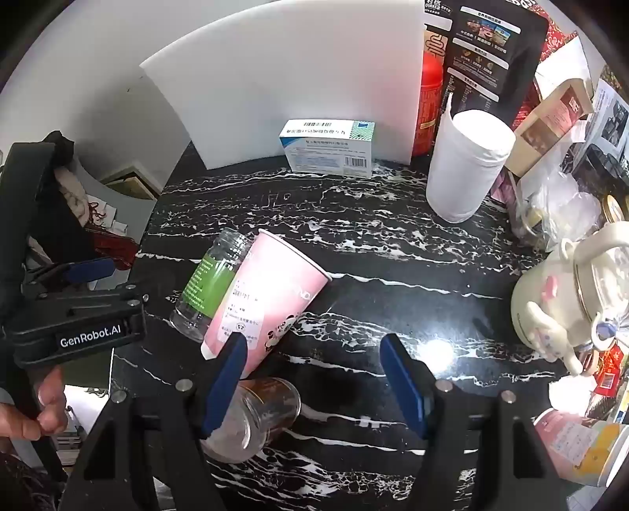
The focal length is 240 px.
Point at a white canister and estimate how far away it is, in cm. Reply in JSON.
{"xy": [464, 168], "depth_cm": 19.4}
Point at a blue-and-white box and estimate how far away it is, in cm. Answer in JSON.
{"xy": [330, 145], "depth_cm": 28.1}
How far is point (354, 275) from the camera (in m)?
0.28
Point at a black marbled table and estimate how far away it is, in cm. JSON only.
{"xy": [393, 251], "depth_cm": 28.0}
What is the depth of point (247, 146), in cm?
35.4
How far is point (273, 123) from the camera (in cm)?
30.5
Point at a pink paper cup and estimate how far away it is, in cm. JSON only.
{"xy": [267, 298], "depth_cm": 21.0}
